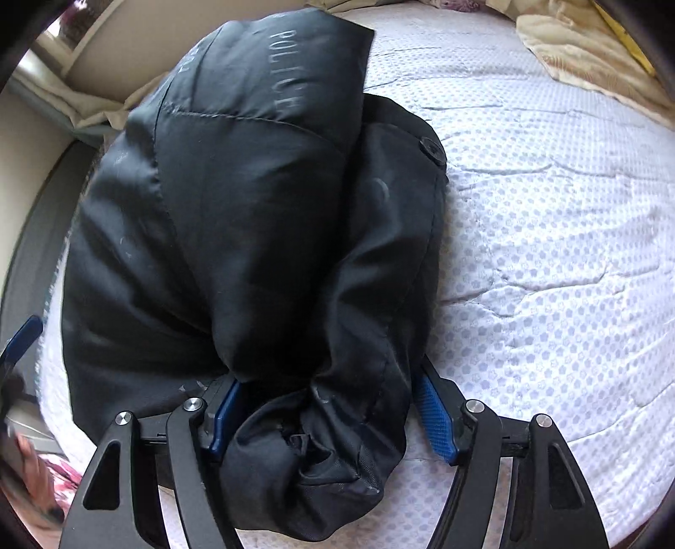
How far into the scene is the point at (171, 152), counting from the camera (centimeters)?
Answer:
7.2cm.
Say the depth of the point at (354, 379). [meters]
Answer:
0.076m.
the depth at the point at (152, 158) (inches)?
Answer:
2.9in.
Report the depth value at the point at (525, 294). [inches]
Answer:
3.7in.
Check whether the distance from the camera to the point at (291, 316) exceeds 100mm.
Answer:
No.
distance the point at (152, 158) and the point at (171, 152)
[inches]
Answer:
0.4in.
